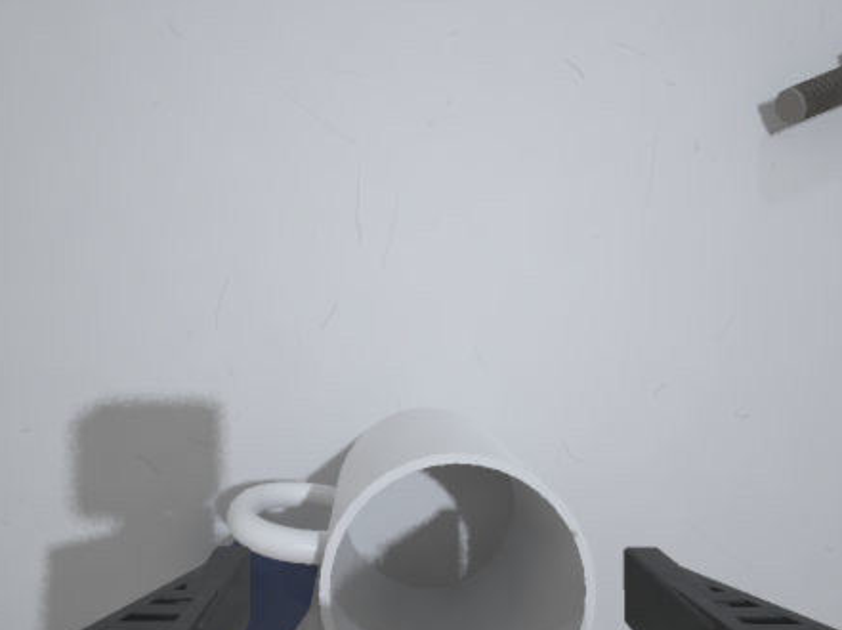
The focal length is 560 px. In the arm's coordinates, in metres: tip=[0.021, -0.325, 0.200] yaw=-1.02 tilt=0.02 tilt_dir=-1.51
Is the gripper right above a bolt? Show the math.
Bolt: pixel (820, 94)
Going straight down, the gripper lands at: (404, 463)
Error right in the image ≈ 0.173 m
Error up in the image ≈ 0.157 m
Image right, in the arm's axes = (cos(yaw), sin(yaw)) = (cos(-1.02), sin(-1.02)) = (0.523, -0.852)
Image up, in the arm's axes = (-sin(yaw), cos(yaw)) = (0.852, 0.523)
Move = error right · image right + error up · image up = 0.173 · (0.523, -0.852) + 0.157 · (0.852, 0.523) = (0.224, -0.065) m
New position = tip + move = (0.021, -0.325) + (0.224, -0.065) = (0.245, -0.390) m
Length of the move = √(0.224² + (-0.065)²) = 0.233 m
Lined up (within 0.02 m)? 0.233 ≥ 0.02, so no
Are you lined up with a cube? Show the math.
Cube: pixel (272, 611)
Going straight down, the gripper lands at: (404, 463)
Error right in the image ≈ -0.053 m
Error up in the image ≈ -0.047 m
Image right, in the arm's axes = (cos(yaw), sin(yaw)) = (cos(-1.02), sin(-1.02)) = (0.523, -0.852)
Image up, in the arm's axes = (-sin(yaw), cos(yaw)) = (0.852, 0.523)
Move = error right · image right + error up · image up = -0.053 · (0.523, -0.852) + (-0.047) · (0.852, 0.523) = (-0.068, 0.021) m
New position = tip + move = (0.021, -0.325) + (-0.068, 0.021) = (-0.047, -0.304) m
Length of the move = √((-0.068)² + 0.021²) = 0.071 m
Lined up (within 0.02 m)? 0.071 ≥ 0.02, so no
